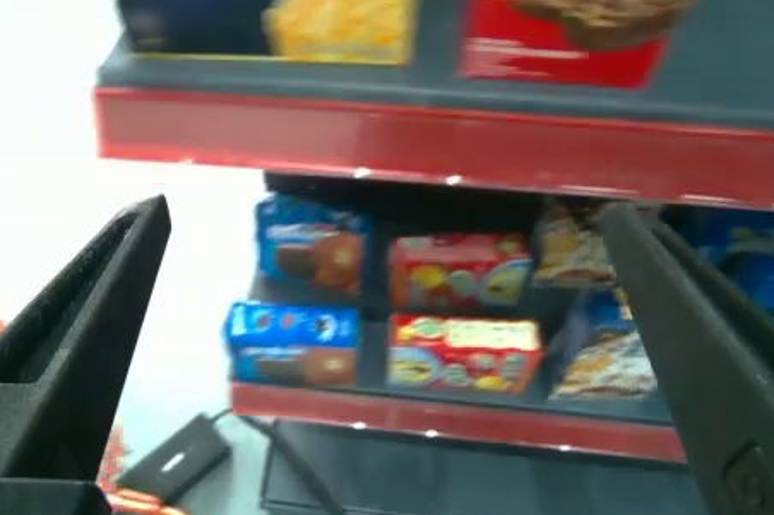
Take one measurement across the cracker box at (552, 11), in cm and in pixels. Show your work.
Actual size ~ 10.0 cm
Endpoints: (468, 11), (685, 11)
Size in pixels = 685 - 468 = 217 px
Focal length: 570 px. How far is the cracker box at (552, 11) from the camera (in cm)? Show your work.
Depth = focal length * actual size / size in pixels = 570 * 10.0 / 217 = 26.3 cm
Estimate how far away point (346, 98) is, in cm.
29.7
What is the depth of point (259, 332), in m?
0.565
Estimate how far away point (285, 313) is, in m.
0.576
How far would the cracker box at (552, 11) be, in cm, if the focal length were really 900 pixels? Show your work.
Depth = focal length * actual size / size in pixels = 900 * 10.0 / 217 = 41.5 cm
